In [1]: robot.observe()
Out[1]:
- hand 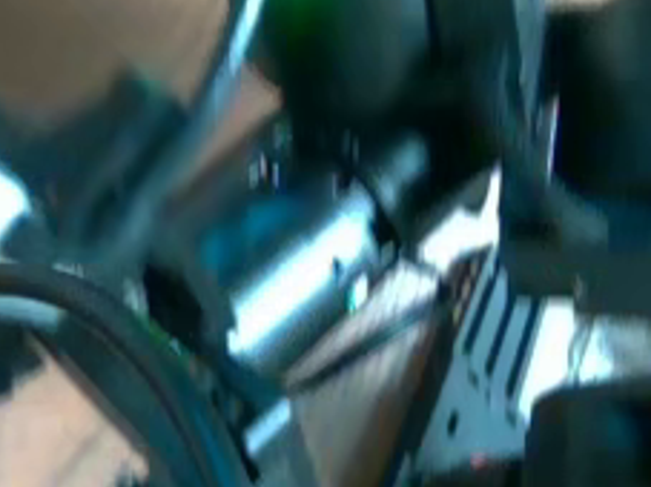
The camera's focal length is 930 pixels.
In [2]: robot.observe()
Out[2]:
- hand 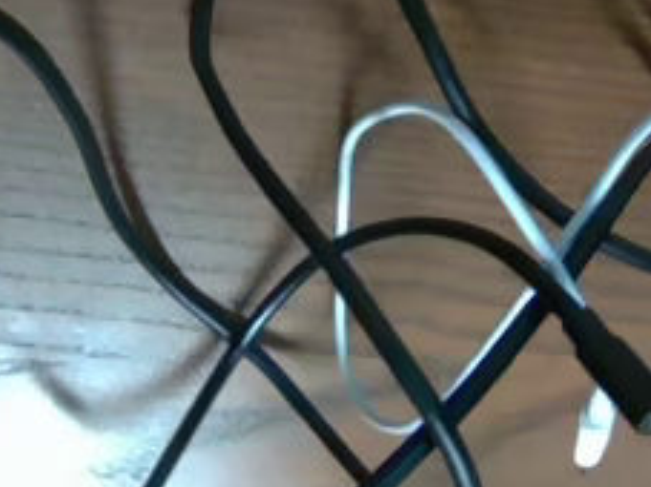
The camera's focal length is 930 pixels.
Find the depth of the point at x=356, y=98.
Around 245 mm.

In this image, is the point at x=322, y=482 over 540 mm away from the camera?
No

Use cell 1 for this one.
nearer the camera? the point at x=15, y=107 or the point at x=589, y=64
The point at x=589, y=64 is nearer the lens.

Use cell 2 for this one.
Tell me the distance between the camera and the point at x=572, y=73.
260 mm, roughly.

